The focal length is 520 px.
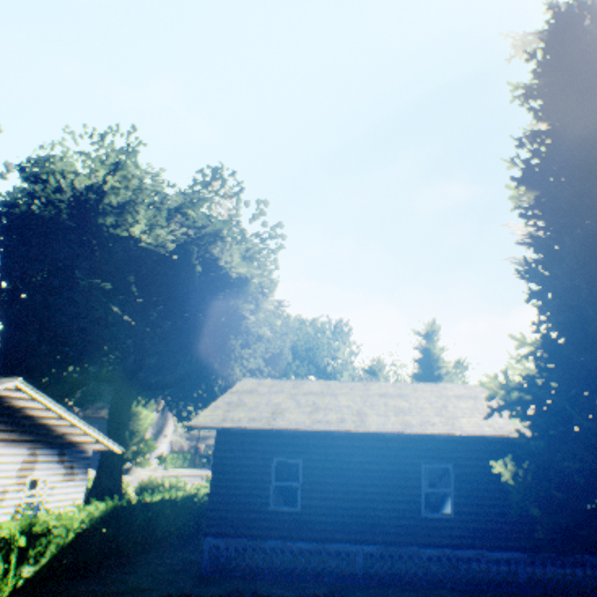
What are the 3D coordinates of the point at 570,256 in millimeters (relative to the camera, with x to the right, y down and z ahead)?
(7584, -1193, 13721)

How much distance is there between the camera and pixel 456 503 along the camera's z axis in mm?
17157

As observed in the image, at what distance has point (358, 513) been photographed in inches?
693

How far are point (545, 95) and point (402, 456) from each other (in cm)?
1309

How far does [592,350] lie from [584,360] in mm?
2321

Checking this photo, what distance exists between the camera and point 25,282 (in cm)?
3482

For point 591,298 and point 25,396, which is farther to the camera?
point 25,396

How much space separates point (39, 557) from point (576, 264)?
55.3ft

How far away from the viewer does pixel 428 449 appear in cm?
1772

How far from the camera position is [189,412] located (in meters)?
39.9

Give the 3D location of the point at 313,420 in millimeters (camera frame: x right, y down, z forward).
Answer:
(605, 4029, 18132)

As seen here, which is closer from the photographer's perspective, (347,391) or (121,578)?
(121,578)

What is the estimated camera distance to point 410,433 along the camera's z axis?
16761 millimetres

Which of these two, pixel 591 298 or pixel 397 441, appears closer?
pixel 591 298

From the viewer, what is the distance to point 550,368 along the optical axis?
13.8 m

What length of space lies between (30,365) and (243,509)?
981 inches

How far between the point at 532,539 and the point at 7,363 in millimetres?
32864

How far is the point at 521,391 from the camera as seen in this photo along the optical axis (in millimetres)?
14442

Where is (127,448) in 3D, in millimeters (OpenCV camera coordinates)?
(-20762, 18181, 69647)

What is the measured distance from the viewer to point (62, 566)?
55.7ft

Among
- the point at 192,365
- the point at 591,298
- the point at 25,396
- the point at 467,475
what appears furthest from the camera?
the point at 192,365

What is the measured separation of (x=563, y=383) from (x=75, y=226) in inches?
1006

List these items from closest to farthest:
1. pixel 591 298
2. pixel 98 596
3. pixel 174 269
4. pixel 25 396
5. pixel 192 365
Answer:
pixel 591 298 < pixel 98 596 < pixel 25 396 < pixel 174 269 < pixel 192 365
